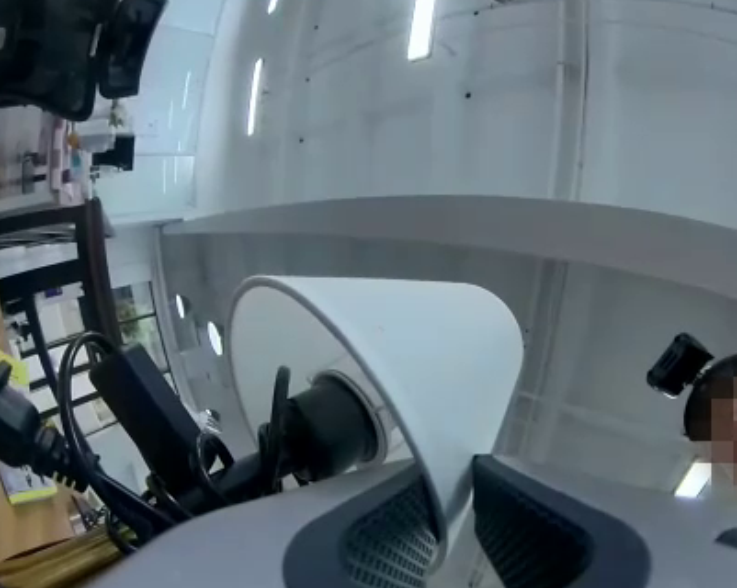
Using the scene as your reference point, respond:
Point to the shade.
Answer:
[410,353]

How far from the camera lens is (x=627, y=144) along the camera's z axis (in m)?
1.366

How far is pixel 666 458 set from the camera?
4.028 ft

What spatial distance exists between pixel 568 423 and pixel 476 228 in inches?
83.65

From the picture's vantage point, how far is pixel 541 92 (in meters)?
1.847

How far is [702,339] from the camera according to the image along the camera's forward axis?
1080 millimetres

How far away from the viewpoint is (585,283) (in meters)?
1.731

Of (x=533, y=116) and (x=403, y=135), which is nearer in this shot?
(x=533, y=116)

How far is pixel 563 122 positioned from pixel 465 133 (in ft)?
3.236

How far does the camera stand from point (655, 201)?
1.281m

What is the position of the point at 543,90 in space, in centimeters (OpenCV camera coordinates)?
(136.0, -183.2, 182.8)

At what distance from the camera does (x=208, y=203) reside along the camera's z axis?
475.7 centimetres

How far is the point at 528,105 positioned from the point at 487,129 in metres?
0.438

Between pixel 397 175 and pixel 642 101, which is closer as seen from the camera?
pixel 642 101

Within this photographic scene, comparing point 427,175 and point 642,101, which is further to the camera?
point 427,175

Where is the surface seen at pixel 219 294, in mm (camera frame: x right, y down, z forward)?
(-3226, -25, 6038)

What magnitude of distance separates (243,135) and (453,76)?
3606 mm

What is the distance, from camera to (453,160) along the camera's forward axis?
2.623 metres
